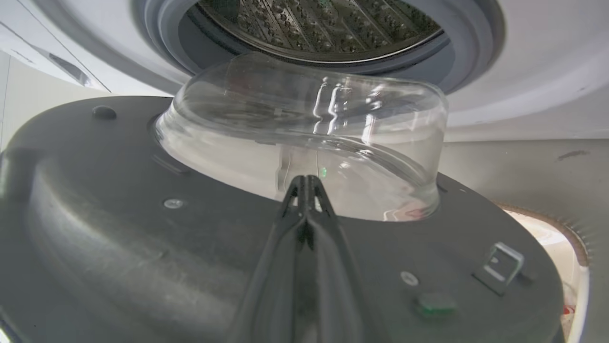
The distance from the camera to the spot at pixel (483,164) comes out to 527 mm.
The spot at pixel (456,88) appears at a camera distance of 256 mm.
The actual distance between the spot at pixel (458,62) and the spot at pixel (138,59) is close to 339 mm.
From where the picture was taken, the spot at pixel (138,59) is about 271 mm away.
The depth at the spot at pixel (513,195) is 480 mm.
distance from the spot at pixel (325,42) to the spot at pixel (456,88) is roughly 288 mm
